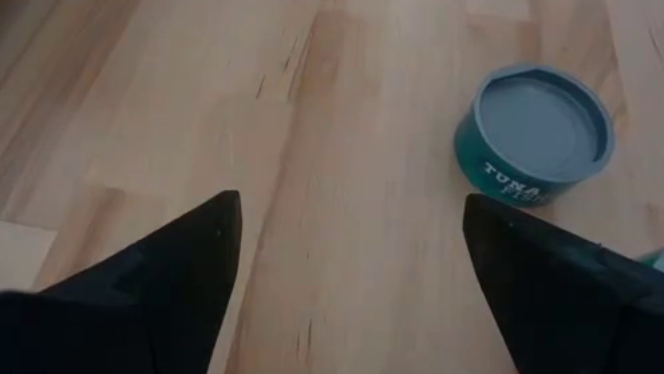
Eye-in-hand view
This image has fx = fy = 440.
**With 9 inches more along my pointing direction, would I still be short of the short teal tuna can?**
No

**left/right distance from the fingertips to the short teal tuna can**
3.7 inches right

